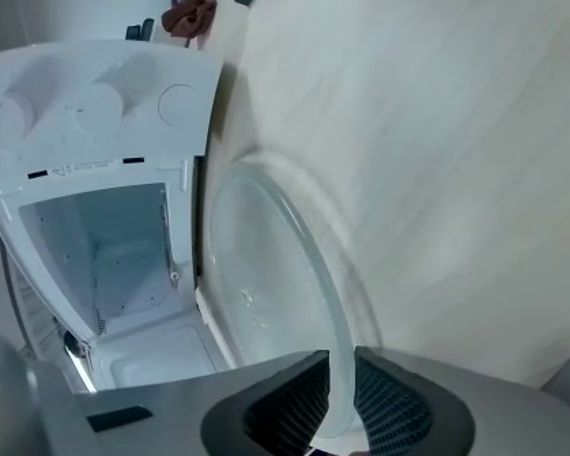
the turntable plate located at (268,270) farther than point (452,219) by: 9.6 cm
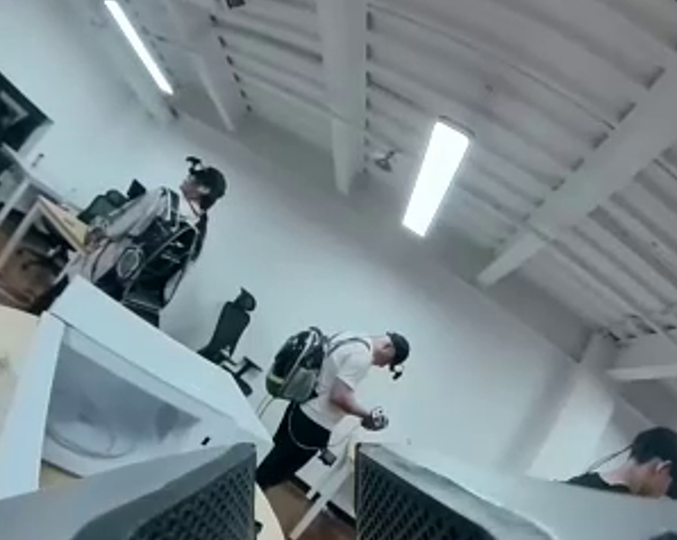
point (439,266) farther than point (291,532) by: 141.9 cm
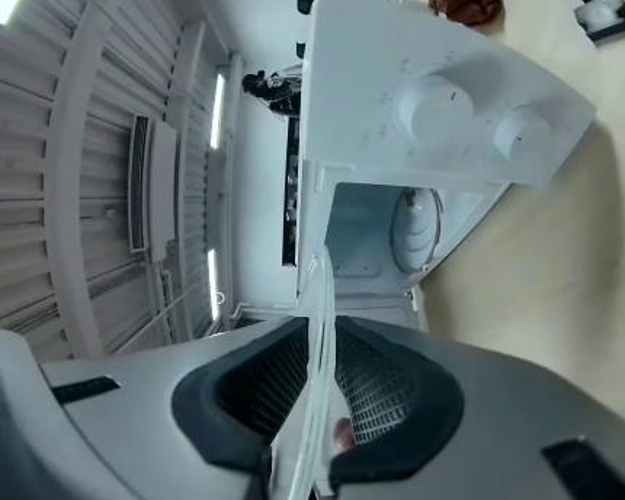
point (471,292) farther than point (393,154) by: 16.2 cm
